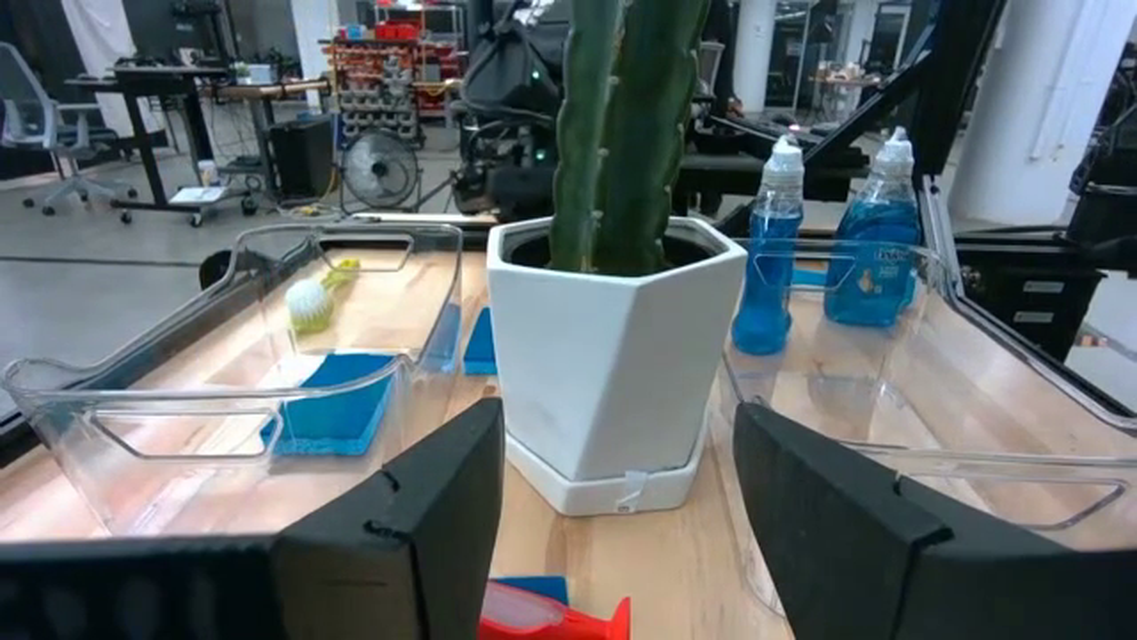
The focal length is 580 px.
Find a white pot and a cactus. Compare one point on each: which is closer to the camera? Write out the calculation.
White pot: pixel (610, 340), depth: about 27.2 cm
Cactus: pixel (633, 36), depth: about 24.1 cm
Comparison: 24.1 < 27.2
Answer: cactus
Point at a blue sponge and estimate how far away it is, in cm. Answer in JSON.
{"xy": [333, 420], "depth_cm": 35.1}
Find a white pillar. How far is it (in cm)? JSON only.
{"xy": [1052, 61], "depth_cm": 303.6}
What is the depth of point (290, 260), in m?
0.611
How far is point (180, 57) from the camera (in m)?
2.908
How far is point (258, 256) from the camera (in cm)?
57.2
